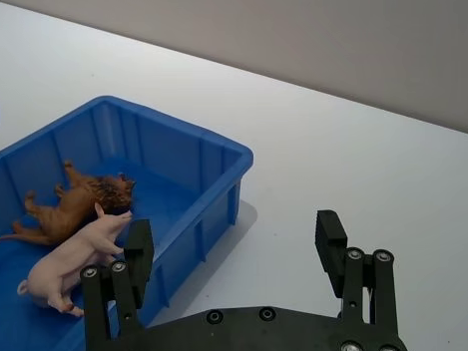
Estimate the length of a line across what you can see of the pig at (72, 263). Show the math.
Physical size ~ 8.1 cm
Endpoints: (47, 305), (104, 213)
Size in pixels = sqrt((104 - 47)**2 + (305 - 213)**2) = 108 px
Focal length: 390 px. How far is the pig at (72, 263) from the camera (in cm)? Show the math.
Distance from the camera = focal length * physical size / size in pixels = 390 * 8.1 / 108 = 29.2 cm
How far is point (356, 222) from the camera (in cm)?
35.6
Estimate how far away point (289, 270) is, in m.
0.314
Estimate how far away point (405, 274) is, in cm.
31.1
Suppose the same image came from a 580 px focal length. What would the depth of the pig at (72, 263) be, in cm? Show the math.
Distance from the camera = focal length * physical size / size in pixels = 580 * 8.1 / 108 = 43.5 cm
